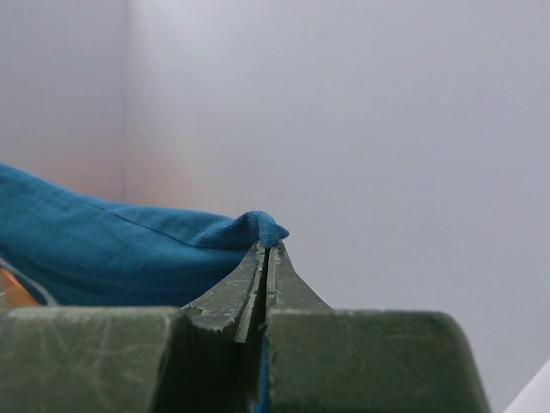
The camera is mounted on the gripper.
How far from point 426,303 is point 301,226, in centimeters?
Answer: 32.0 cm
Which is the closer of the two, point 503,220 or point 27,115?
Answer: point 503,220
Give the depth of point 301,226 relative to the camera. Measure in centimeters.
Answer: 81.8 cm
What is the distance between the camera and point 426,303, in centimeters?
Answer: 70.3 cm
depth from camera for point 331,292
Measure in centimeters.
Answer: 82.0 cm
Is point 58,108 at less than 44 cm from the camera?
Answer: no
